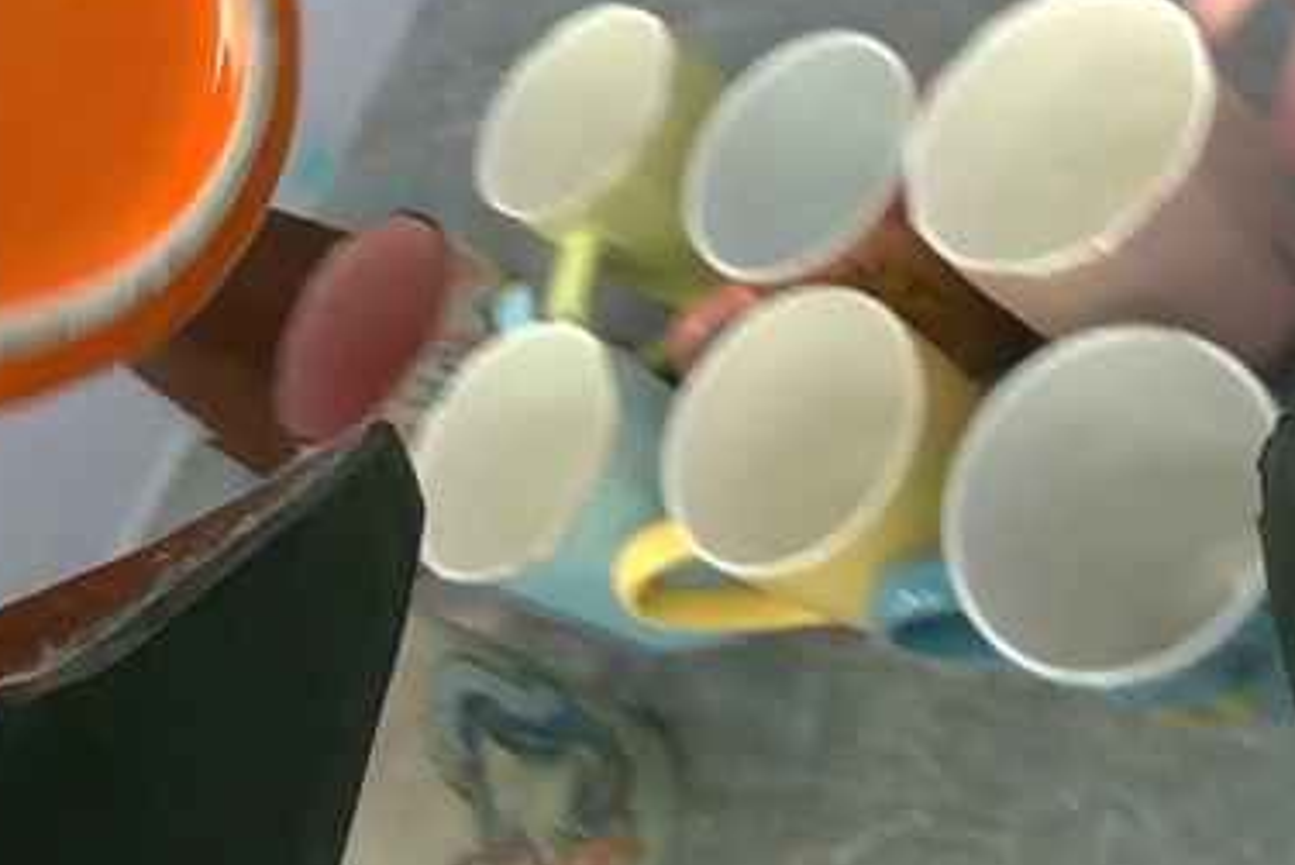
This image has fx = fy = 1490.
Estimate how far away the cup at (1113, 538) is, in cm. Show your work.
Real size ≈ 8.4 cm
Opposite edges: (1103, 329), (1121, 700)
Size in pixels = √((1121 − 1103)² + (700 − 329)²) = 371 px
Depth = focal length × real size ÷ size in pixels = 1490 × 8.4 ÷ 371 = 33.7 cm
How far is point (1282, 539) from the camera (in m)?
0.140
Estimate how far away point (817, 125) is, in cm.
45.3
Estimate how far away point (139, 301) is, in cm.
16.3
